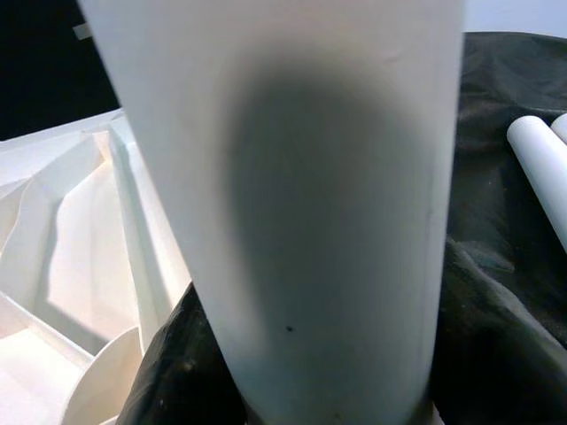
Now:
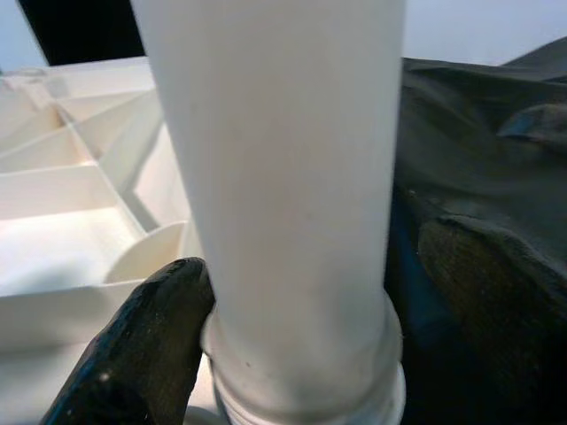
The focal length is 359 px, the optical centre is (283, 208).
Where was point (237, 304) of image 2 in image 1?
out of view
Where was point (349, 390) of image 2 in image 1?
out of view
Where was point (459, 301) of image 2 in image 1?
on the gripper
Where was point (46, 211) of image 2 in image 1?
out of view
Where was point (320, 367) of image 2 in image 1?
out of view
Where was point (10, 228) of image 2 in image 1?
out of view
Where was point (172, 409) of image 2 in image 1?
on the gripper
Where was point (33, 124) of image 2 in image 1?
out of view
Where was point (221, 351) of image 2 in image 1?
out of view
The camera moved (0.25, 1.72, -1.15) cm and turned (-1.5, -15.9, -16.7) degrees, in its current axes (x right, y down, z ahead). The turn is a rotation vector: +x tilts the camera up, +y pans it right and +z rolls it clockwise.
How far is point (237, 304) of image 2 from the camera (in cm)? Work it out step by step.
In image 1: out of view, so can't triangulate
Depth ≈ 6.4 cm
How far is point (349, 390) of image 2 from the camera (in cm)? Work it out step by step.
In image 1: out of view, so can't triangulate
Depth ≈ 6.9 cm
